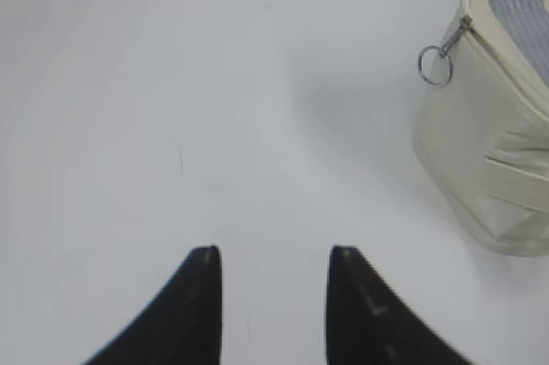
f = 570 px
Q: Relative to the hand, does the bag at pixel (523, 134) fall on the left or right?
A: right
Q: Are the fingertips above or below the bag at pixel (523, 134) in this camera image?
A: below
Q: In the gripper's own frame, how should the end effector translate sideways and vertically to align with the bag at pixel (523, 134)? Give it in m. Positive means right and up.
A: (0.152, -0.053)
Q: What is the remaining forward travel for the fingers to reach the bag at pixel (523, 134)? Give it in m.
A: 0.219
